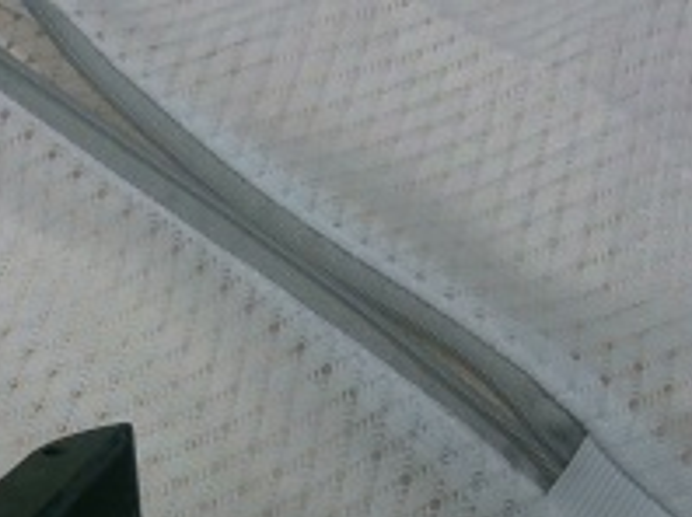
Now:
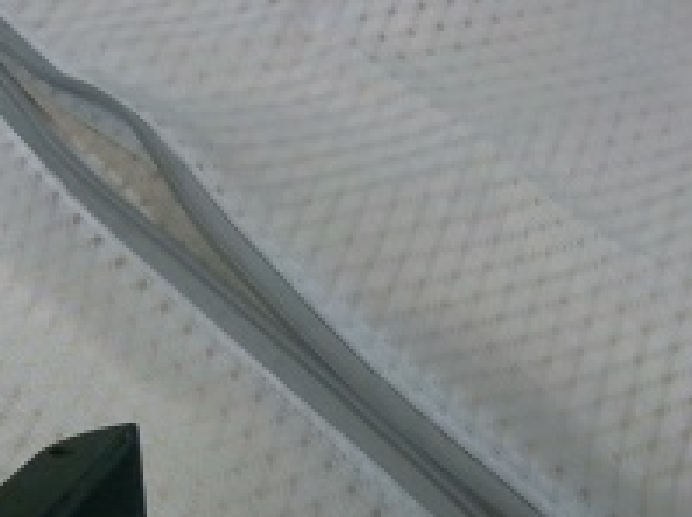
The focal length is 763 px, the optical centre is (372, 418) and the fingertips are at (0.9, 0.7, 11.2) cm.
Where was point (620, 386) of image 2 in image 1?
[520, 191]
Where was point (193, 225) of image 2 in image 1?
[81, 76]
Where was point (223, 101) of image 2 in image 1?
out of view
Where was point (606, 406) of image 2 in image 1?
[506, 211]
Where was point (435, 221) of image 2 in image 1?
[322, 49]
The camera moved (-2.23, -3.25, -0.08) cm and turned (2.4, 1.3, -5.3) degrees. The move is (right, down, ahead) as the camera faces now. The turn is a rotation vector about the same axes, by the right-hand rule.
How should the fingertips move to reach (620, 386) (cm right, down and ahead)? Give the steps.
Match in image 1: (520, 191)
Lens distortion: small
Without the rotation = (520, 191) rotated by (-2.4, -1.3, 5.3) degrees = (519, 240)
Shift in y = 240 - 386 = -146 px
Pixels from centre = 240 - 418 = -178 px
Depth = (focal length * move down - pixels from centre * move ahead) / shift = (763 * (-3.25) - (-178) * (-0.08)) / (-146) = (-2479.75 - 14.24) / (-146) = -2493.99 / (-146) = 17.1 cm
Right of the camera = (x - centre x) * depth / focal length = (620 - 372) * 17.1 / 763 = 5.6 cm
Down from the camera = (y - centre y) * depth / focal length = (386 - 418) * 17.1 / 763 = -0.7 cm
Offset = (right, down, depth) - fingertips = (5.6, -0.7, 17.1) - (0.9, 0.7, 11.2) = (4.7, -1.4, 5.9) cm
Between the fingers? no
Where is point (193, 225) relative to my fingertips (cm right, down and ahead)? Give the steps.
Match in image 1: (81, 76)
Lens distortion: small
Without the rotation = (81, 76) rotated by (-2.4, -1.3, 5.3) degrees = (98, 85)
Shift in y = 85 - 225 = -140 px
Pixels from centre = 85 - 418 = -333 px
Depth = (focal length * move down - pixels from centre * move ahead) / shift = (763 * (-3.25) - (-333) * (-0.08)) / (-140) = (-2479.75 - 26.64) / (-140) = -2506.39 / (-140) = 17.9 cm
Right of the camera = (x - centre x) * depth / focal length = (193 - 372) * 17.9 / 763 = -4.2 cm
Down from the camera = (y - centre y) * depth / focal length = (225 - 418) * 17.9 / 763 = -4.5 cm
Offset = (right, down, depth) - fingertips = (-4.2, -4.5, 17.9) - (0.9, 0.7, 11.2) = (-5.1, -5.2, 6.7) cm
Between the fingers? no
